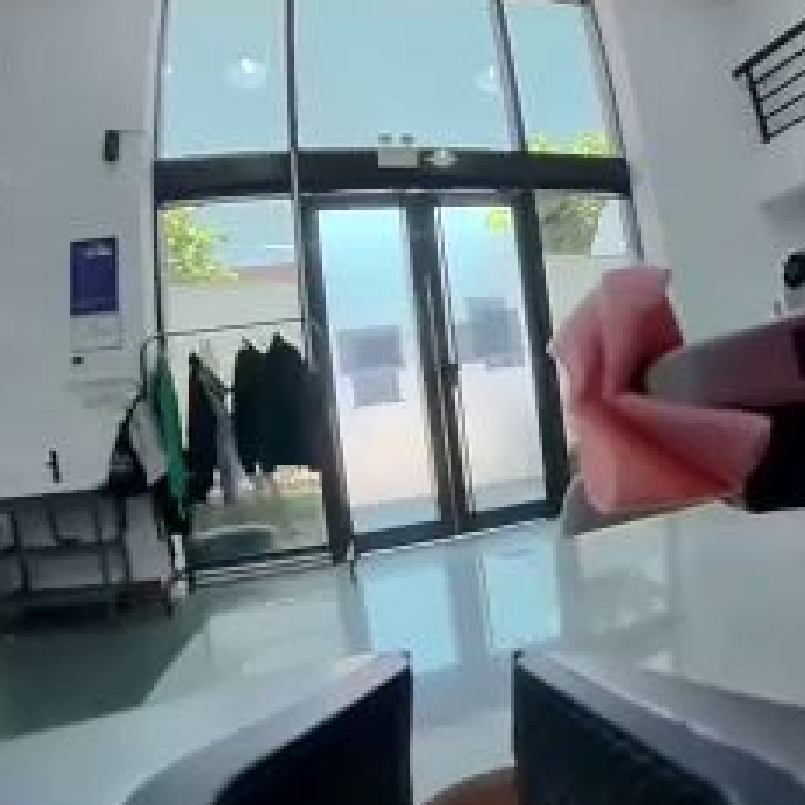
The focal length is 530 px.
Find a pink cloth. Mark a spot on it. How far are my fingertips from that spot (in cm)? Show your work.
Where the fingertips would meet: at (511, 643), depth ~ 11.0 cm
Pink cloth: at (649, 456), depth ~ 21.7 cm
Forward = object depth - fingertip depth = 21.7 - 11.0 = 10.7 cm
Right of the fingertips ~ 6.6 cm
Down from the fingertips ~ -3.0 cm
Distance = sqrt(forward**2 + right**2 + down**2) = sqrt(10.7**2 + 6.6**2 + (-3.0)**2) = 12.9 cm
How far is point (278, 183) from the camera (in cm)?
335.5
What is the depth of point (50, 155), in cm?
263.3
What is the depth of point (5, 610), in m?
2.257
